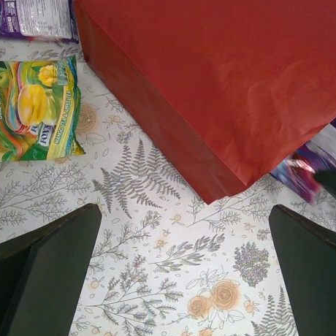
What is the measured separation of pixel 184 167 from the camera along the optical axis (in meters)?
0.38

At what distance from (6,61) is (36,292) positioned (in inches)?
14.02

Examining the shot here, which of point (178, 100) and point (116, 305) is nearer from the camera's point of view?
point (178, 100)

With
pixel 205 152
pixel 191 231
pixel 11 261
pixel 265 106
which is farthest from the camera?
pixel 191 231

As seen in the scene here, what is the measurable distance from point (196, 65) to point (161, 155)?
156 millimetres

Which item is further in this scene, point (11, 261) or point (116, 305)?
point (116, 305)

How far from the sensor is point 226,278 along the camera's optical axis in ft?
1.29

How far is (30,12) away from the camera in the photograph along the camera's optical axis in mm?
376

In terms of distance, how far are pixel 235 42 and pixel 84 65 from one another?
0.22 m

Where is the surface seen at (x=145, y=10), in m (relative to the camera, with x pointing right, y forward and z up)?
(-0.022, 0.288, 0.158)

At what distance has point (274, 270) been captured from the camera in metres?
0.41

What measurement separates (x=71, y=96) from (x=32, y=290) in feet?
1.04

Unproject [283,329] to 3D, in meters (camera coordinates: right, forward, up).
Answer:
(0.169, 0.397, -0.237)

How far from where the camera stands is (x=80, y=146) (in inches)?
14.18

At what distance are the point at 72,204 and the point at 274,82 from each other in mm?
279

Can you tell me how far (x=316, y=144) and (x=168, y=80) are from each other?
0.709 ft

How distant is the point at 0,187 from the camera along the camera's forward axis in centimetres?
35.9

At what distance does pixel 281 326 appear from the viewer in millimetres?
398

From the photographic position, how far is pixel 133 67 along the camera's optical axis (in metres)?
0.30

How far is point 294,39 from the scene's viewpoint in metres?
0.28

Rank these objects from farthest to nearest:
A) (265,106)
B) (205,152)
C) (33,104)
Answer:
(33,104) > (205,152) > (265,106)

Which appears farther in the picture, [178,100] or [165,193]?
[165,193]

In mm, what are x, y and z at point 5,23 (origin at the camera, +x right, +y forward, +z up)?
(-201, 370, 180)
